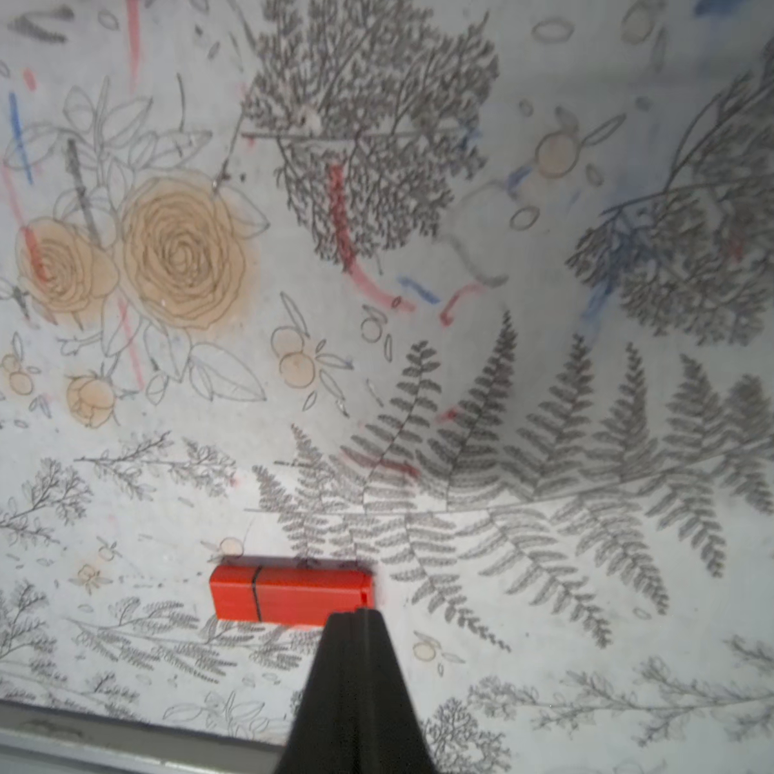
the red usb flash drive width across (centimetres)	1.8
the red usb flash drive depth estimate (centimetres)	14.4
